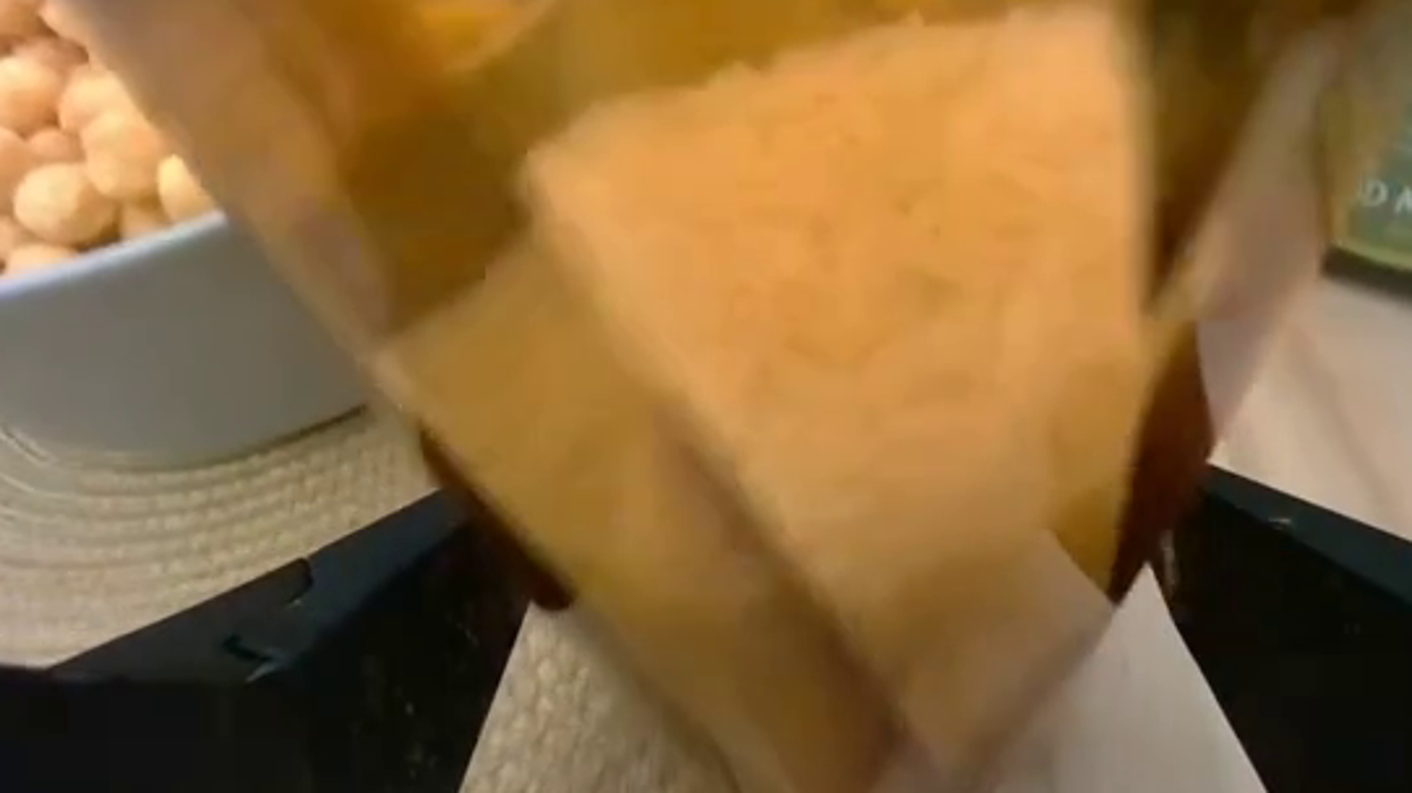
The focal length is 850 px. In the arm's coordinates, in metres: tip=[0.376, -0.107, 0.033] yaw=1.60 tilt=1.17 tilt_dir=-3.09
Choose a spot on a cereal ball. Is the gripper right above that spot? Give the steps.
Cereal ball: pixel (61, 209)
Spot straight below the gripper: (847, 641)
Error right in the image ≈ -0.108 m
Error up in the image ≈ 0.031 m
Image right, in the arm's axes = (cos(yaw), sin(yaw)) = (cos(1.60), sin(1.60)) = (-0.029, 1.000)
Image up, in the arm's axes = (-sin(yaw), cos(yaw)) = (-1.000, -0.029)
Move = error right · image right + error up · image up = -0.108 · (-0.029, 1.000) + 0.031 · (-1.000, -0.029) = (-0.028, -0.109) m
New position = tip + move = (0.376, -0.107) + (-0.028, -0.109) = (0.348, -0.216) m
Distance to move = √((-0.028)² + (-0.109)²) = 0.113 m
Lined up (within 0.02 m)? 0.113 ≥ 0.02, so no
